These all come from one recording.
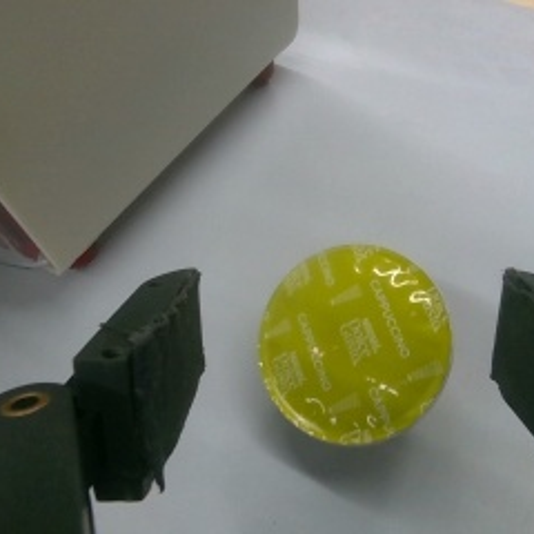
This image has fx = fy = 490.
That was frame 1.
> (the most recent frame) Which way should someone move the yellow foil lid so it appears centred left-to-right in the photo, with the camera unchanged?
left
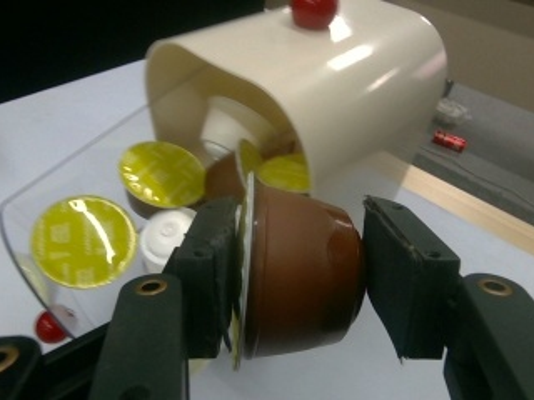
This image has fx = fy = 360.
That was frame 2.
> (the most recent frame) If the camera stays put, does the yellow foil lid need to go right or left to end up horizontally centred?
right
